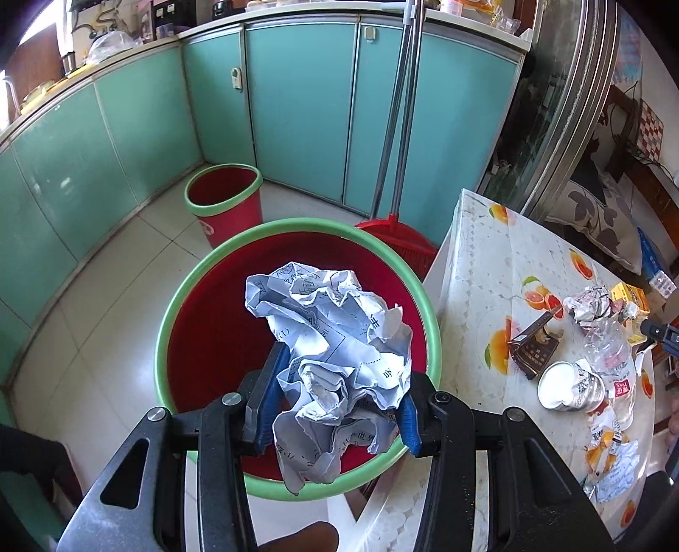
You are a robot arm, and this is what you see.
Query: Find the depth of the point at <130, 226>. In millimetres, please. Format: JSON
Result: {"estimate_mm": 912}
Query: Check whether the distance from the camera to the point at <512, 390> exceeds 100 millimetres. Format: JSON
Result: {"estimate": true}
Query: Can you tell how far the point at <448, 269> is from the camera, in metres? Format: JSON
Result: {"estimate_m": 0.302}
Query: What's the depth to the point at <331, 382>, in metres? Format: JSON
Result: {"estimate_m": 0.084}
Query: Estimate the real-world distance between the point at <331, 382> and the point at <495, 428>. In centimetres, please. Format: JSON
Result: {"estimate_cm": 5.9}
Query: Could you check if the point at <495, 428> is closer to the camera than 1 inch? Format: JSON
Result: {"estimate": false}
